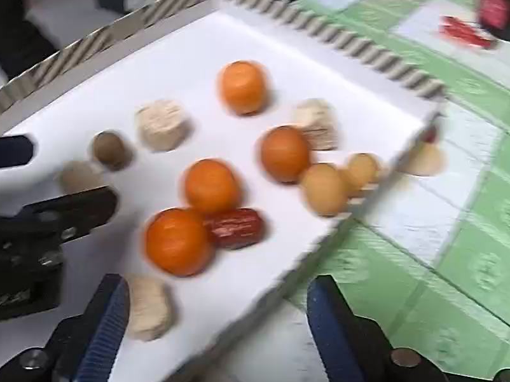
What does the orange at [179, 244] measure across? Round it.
approx. 0.03 metres

